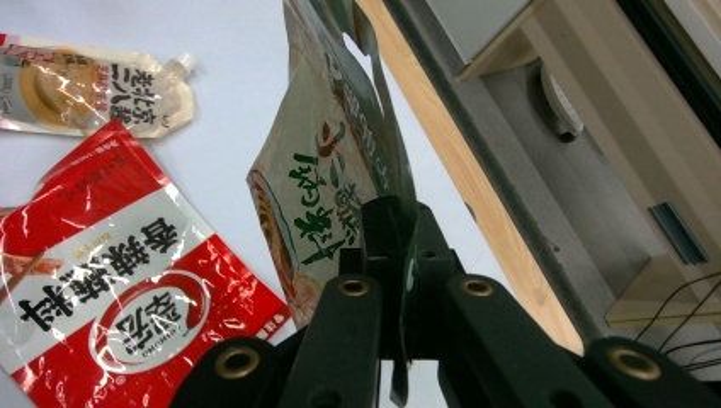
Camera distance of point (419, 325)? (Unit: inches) 3
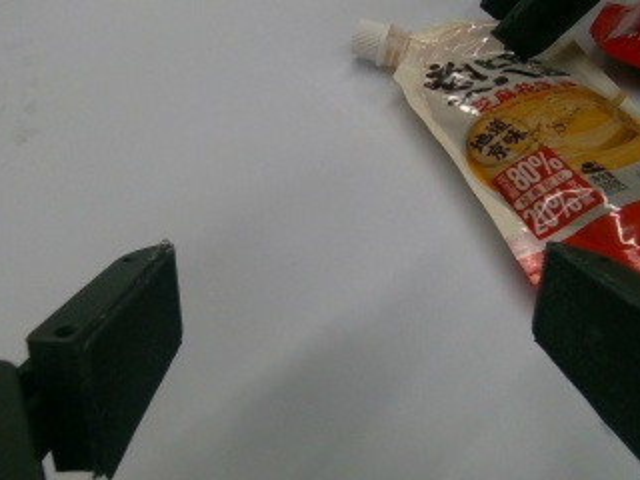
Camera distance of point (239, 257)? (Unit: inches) 7
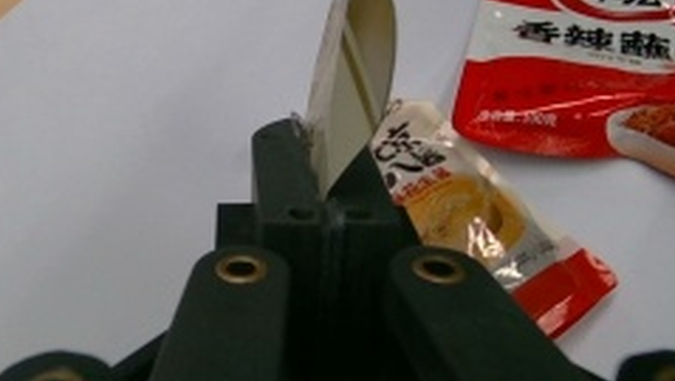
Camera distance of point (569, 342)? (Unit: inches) 12
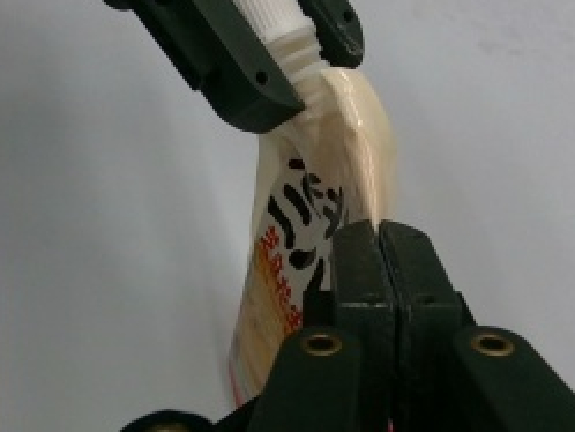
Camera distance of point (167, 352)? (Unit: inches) 9
